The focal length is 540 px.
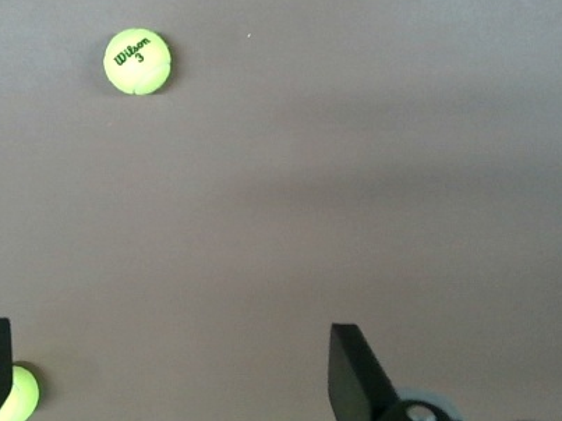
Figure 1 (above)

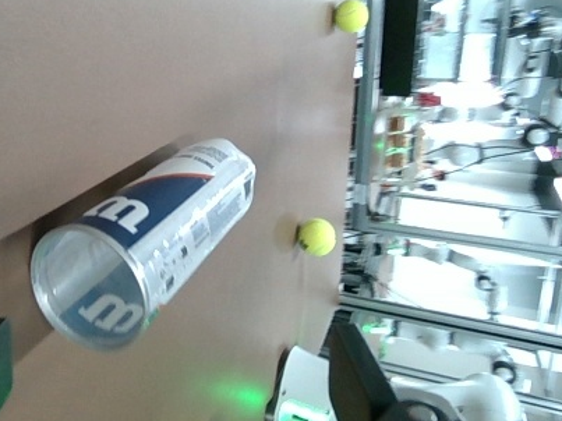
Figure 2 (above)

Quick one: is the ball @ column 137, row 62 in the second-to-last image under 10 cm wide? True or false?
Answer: true
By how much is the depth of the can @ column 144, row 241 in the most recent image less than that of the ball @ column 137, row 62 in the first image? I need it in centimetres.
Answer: 24.0
